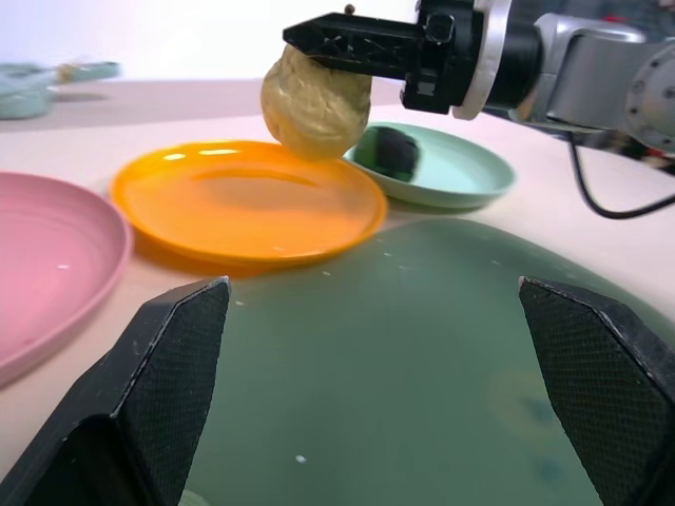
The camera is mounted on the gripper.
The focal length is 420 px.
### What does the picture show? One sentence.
A robot arm holds a rounded tan object above a table with colourful plates, seen between two black gripper fingers.

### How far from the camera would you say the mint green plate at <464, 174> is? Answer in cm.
Roughly 46.4 cm from the viewpoint.

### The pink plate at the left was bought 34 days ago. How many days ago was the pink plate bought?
34 days ago

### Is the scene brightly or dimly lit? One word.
Brightly

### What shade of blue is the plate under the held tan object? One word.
Orange

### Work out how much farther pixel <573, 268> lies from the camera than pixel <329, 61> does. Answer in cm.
Pixel <573, 268> sits 8.2 cm further back.

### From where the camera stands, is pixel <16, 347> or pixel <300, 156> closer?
Pretty sure it's pixel <16, 347>.

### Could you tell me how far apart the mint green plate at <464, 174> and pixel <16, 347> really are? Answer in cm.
They're about 42.1 cm apart.

